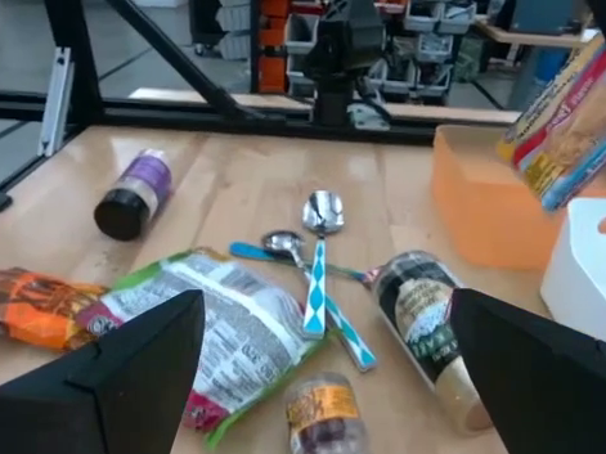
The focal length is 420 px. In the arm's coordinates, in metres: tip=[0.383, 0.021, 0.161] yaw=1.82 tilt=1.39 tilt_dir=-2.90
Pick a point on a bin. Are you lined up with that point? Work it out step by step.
Bin: pixel (490, 206)
Going straight down, the gripper lands: below the image
Offset right in the image ≈ 0.159 m
Offset up in the image ≈ 0.221 m
Image right, in the arm's axes = (cos(yaw), sin(yaw)) = (cos(1.82), sin(1.82)) = (-0.247, 0.969)
Image up, in the arm's axes = (-sin(yaw), cos(yaw)) = (-0.969, -0.247)
Move = offset right * image right + offset up * image up = 0.159 * (-0.247, 0.969) + 0.221 * (-0.969, -0.247) = (-0.253, 0.099) m
Target = tip + move = (0.383, 0.021) + (-0.253, 0.099) = (0.130, 0.120) m
Distance to move = sqrt((-0.253)^2 + 0.099^2) = 0.272 m
Lined up (within 0.02 m)? 0.272 >= 0.02, so no
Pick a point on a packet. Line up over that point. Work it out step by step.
Packet: pixel (591, 109)
Going straight down, the gripper lands: below the image
Offset right in the image ≈ 0.239 m
Offset up in the image ≈ 0.258 m
Image right, in the arm's axes = (cos(yaw), sin(yaw)) = (cos(1.82), sin(1.82)) = (-0.247, 0.969)
Image up, in the arm's axes = (-sin(yaw), cos(yaw)) = (-0.969, -0.247)
Move = offset right * image right + offset up * image up = 0.239 * (-0.247, 0.969) + 0.258 * (-0.969, -0.247) = (-0.309, 0.168) m
Target = tip + move = (0.383, 0.021) + (-0.309, 0.168) = (0.074, 0.189) m
Distance to move = sqrt((-0.309)^2 + 0.168^2) = 0.352 m
Already lined up (within 0.02 m)? 0.352 >= 0.02, so no
